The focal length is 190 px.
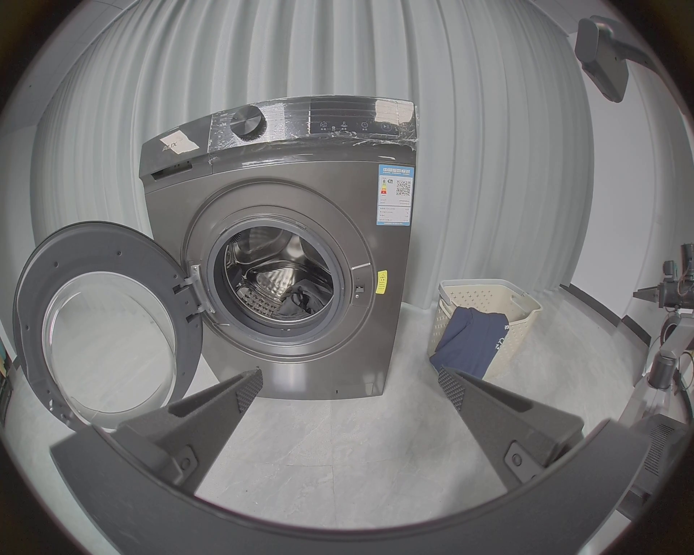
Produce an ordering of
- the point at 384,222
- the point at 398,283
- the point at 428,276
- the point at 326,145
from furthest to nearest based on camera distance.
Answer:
the point at 428,276
the point at 398,283
the point at 384,222
the point at 326,145

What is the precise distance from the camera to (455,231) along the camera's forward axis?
3.095ft

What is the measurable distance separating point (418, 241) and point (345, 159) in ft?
2.59

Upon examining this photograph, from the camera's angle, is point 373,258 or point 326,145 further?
point 373,258

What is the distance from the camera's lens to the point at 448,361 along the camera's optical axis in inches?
20.24

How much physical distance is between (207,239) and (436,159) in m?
0.98

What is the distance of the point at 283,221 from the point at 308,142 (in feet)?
0.48

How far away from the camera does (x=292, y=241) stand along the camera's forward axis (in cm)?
62.8

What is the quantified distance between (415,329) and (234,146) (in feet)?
3.38

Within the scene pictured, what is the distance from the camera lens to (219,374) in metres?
0.52

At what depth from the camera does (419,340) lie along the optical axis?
878 millimetres

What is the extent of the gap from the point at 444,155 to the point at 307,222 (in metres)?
0.83

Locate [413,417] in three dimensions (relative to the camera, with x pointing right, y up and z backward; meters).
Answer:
(0.231, -0.488, -0.532)

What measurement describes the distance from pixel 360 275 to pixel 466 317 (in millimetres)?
354

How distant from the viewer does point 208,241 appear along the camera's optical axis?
345mm

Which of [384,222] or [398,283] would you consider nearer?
[384,222]

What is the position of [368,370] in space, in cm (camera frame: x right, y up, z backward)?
(6.5, -28.5, -52.7)

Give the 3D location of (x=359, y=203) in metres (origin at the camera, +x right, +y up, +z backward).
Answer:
(0.022, 0.130, -0.325)

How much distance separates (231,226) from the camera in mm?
331

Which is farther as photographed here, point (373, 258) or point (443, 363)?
point (443, 363)

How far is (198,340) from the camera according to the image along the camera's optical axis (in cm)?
36.8

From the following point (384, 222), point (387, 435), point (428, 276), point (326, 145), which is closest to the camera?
point (326, 145)

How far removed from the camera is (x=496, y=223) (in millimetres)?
899
